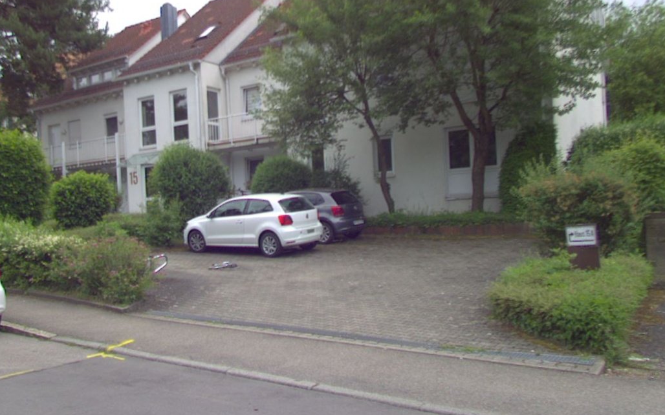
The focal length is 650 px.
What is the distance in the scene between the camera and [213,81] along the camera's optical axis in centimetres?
2580

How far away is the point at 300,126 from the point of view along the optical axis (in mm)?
21059

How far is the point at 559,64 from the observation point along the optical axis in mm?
18216

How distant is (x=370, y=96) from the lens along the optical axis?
18.5 meters

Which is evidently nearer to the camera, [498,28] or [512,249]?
[512,249]

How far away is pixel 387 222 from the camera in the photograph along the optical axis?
12.7 meters

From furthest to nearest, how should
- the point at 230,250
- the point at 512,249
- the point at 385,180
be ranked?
the point at 385,180 → the point at 230,250 → the point at 512,249

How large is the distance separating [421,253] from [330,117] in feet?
44.4

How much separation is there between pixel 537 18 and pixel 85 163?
12558 millimetres

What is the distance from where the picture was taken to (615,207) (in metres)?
8.86

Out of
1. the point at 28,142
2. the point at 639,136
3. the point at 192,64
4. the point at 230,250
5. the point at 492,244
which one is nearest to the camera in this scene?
the point at 492,244

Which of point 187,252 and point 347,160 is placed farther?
point 347,160

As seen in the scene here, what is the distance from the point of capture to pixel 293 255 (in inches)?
360

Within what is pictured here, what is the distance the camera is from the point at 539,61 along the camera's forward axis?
56.5 ft

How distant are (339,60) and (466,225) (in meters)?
8.92

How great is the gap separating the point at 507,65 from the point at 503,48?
5.56ft

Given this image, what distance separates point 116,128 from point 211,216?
13.6 m

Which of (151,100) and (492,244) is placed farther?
(151,100)

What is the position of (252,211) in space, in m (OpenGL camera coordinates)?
(-1.98, -0.08, -15.83)

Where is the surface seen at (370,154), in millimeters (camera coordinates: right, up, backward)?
(1139, 1643, -21430)

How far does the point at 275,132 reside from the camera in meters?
20.6

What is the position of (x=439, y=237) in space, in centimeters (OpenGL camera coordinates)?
(161, -46, -1049)

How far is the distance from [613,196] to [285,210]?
8.18 meters
